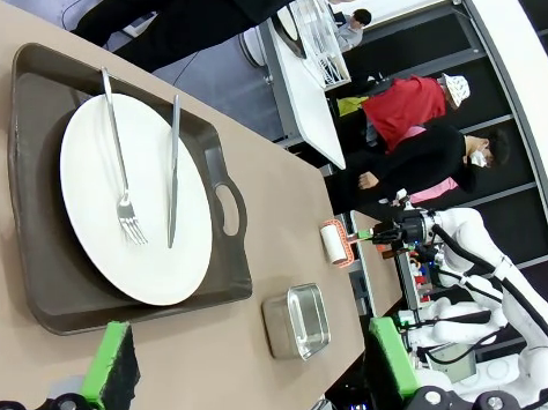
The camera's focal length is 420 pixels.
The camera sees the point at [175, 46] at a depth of 1.24 meters.
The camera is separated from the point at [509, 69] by 3.70 meters.
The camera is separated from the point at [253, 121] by 3.08 meters.
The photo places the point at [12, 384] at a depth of 0.27 meters.
